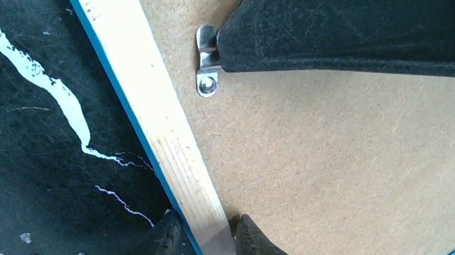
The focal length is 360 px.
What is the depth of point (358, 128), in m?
0.157
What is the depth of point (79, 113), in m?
0.116
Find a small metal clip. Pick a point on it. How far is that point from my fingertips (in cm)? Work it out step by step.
Where the fingertips would meet: pixel (208, 218), depth ≈ 14.9 cm
Small metal clip: pixel (206, 33), depth ≈ 11.1 cm
Forward = object depth - fingertip depth = 11.1 - 14.9 = -3.8 cm
Right of the fingertips ≈ 0.0 cm
Down from the fingertips ≈ -6.3 cm
Straight-line distance = √(forward² + right² + down²) = √((-3.8)² + 0.0² + (-6.3)²) = 7.4 cm
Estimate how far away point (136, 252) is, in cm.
9.9
